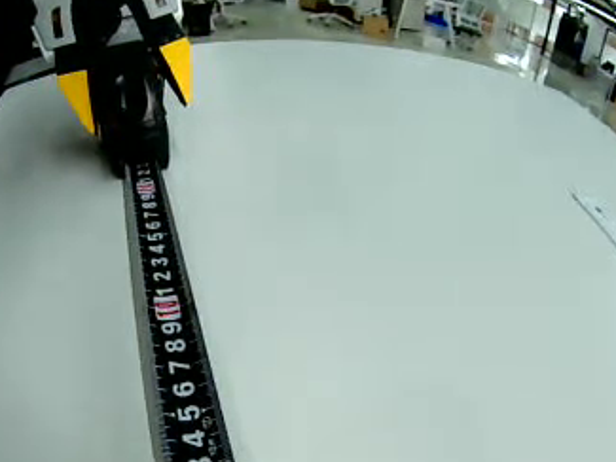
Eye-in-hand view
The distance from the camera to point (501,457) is 5.2 in.
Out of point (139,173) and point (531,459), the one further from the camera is point (139,173).
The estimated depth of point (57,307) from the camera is 6.2 in.
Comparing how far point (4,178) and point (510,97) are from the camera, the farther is point (510,97).
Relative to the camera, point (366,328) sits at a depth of 6.7 in.
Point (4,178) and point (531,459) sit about 14.4 in from each other.
